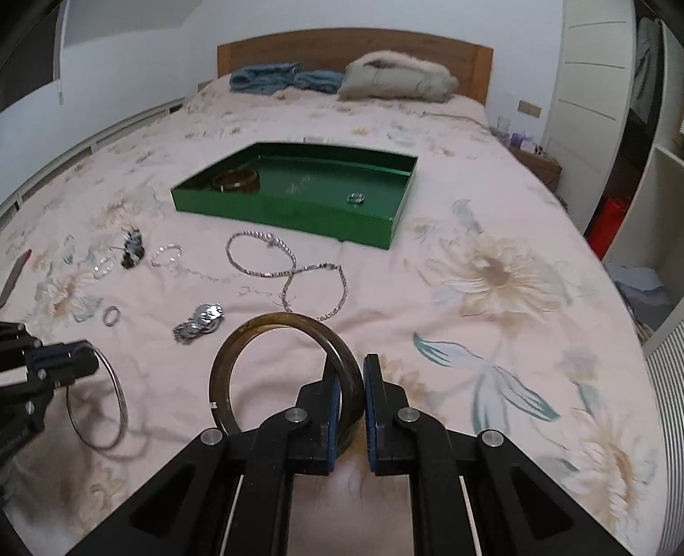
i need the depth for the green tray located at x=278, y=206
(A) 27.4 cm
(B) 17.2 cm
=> (A)
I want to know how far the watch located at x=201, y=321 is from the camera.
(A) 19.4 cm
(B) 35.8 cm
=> (A)
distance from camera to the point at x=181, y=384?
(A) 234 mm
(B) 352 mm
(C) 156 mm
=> (C)
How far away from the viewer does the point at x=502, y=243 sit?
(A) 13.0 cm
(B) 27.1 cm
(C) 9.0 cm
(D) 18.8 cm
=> (B)
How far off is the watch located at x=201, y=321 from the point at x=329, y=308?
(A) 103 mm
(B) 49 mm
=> (A)
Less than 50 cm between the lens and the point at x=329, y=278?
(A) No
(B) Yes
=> (B)
